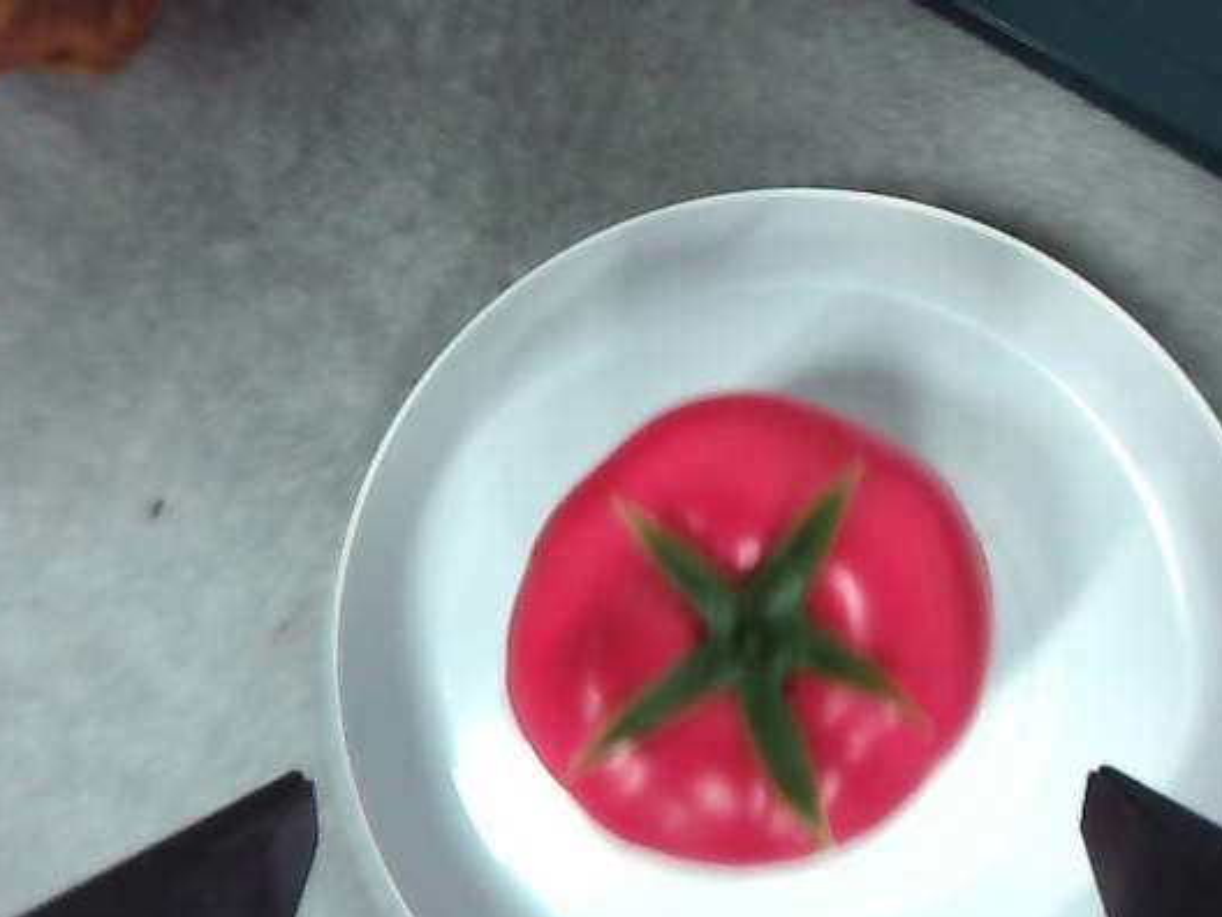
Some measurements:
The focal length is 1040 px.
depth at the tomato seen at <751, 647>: 6.2 inches
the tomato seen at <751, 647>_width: 3.1 inches
